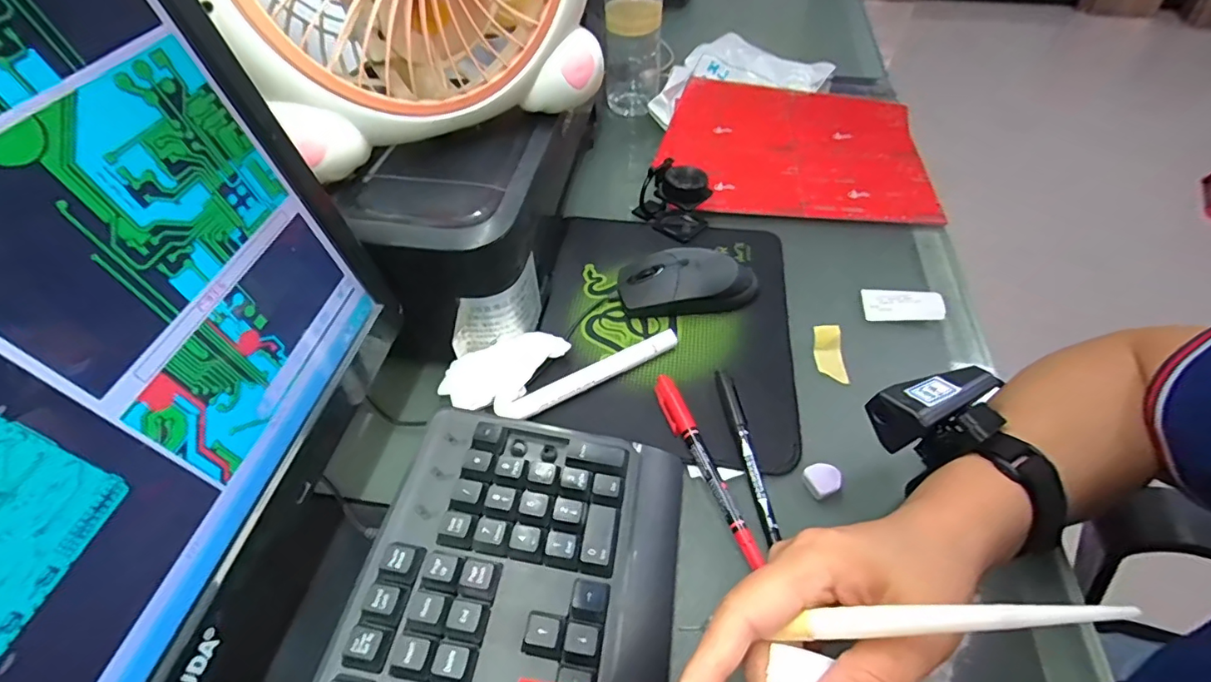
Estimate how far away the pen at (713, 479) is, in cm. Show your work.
Edge pixels: (658, 376), (755, 569)
Physical span across the view ≈ 13.6 cm
Span in pixels = √((755 − 658)² + (569 − 376)²) = 216 px
Focal length ≈ 530 px
Depth = focal length × physical span ÷ span in pixels = 530 × 13.6 ÷ 216 = 33.4 cm
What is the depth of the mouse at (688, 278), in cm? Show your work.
Edge pixels: (617, 285), (756, 276)
Physical span across the view ≈ 11.2 cm
Span in pixels = √((756 − 617)² + (285 − 276)²) = 139 px
Depth = focal length × physical span ÷ span in pixels = 530 × 11.2 ÷ 139 = 42.7 cm
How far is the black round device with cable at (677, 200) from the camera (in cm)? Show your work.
Edge pixels: (691, 165), (665, 235)
Physical span across the view ≈ 6.9 cm
Span in pixels = √((691 − 665)² + (235 − 165)²) = 75 px
Depth = focal length × physical span ÷ span in pixels = 530 × 6.9 ÷ 75 = 48.8 cm
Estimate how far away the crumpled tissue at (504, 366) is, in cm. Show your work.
Edge pixels: (443, 396), (561, 337)
Physical span across the view ≈ 9.3 cm
Span in pixels = √((561 − 443)² + (396 − 337)²) = 132 px
Depth = focal length × physical span ÷ span in pixels = 530 × 9.3 ÷ 132 = 37.3 cm
